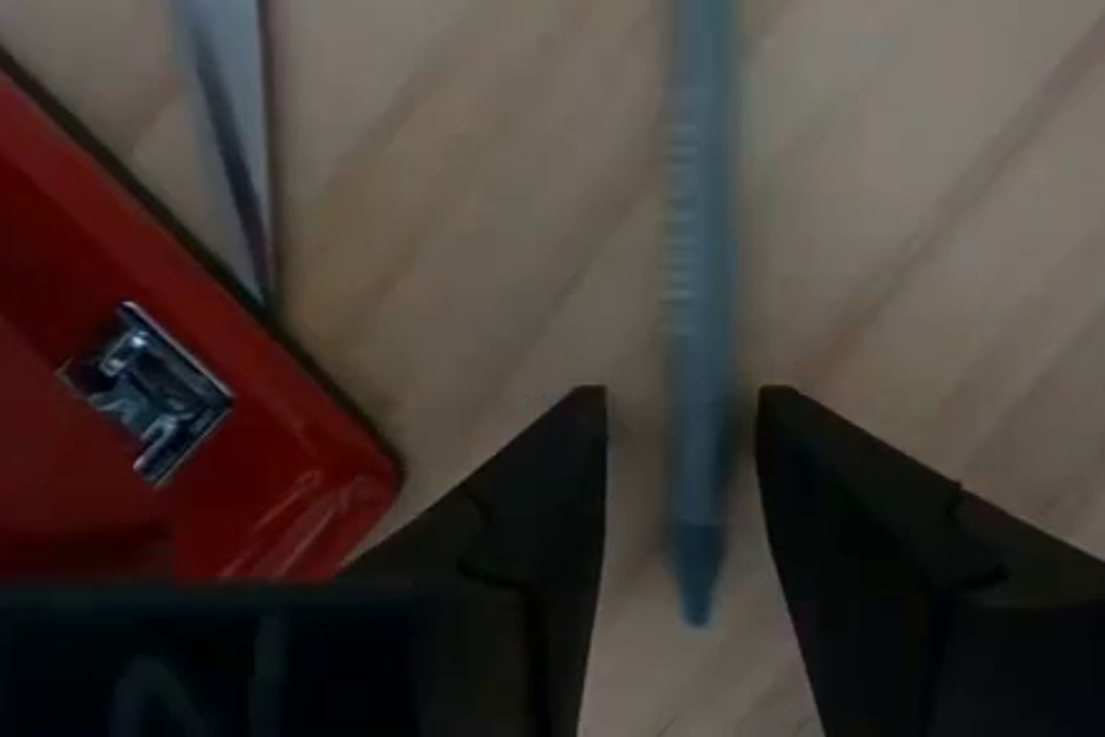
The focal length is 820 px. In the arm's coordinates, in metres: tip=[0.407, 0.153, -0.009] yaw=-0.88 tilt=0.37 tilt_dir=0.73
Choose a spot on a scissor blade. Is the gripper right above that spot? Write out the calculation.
Scissor blade: pixel (217, 33)
Going straight down, the gripper lands at: (697, 434)
Offset right in the image ≈ -0.062 m
Offset up in the image ≈ 0.051 m
Image right, in the arm's axes = (cos(yaw), sin(yaw)) = (cos(-0.88), sin(-0.88)) = (0.637, -0.771)
Image up, in the arm's axes = (-sin(yaw), cos(yaw)) = (0.771, 0.637)
Move = offset right × image right + offset up × image up = -0.062 × (0.637, -0.771) + 0.051 × (0.771, 0.637) = (0.000, 0.080) m
New position = tip + move = (0.407, 0.153) + (0.000, 0.080) = (0.407, 0.233) m
Distance to move = √(0.000² + 0.080²) = 0.080 m
Lined up (within 0.02 m)? 0.080 ≥ 0.02, so no
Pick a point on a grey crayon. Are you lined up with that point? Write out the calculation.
Grey crayon: pixel (693, 210)
Going straight down, the gripper lands at: (697, 434)
Offset right in the image ≈ -0.001 m
Offset up in the image ≈ 0.029 m
Image right, in the arm's axes = (cos(yaw), sin(yaw)) = (cos(-0.88), sin(-0.88)) = (0.637, -0.771)
Image up, in the arm's axes = (-sin(yaw), cos(yaw)) = (0.771, 0.637)
Move = offset right × image right + offset up × image up = -0.001 × (0.637, -0.771) + 0.029 × (0.771, 0.637) = (0.022, 0.019) m
New position = tip + move = (0.407, 0.153) + (0.022, 0.019) = (0.429, 0.172) m
Distance to move = √(0.022² + 0.019²) = 0.029 m
Lined up (within 0.02 m)? 0.029 ≥ 0.02, so no
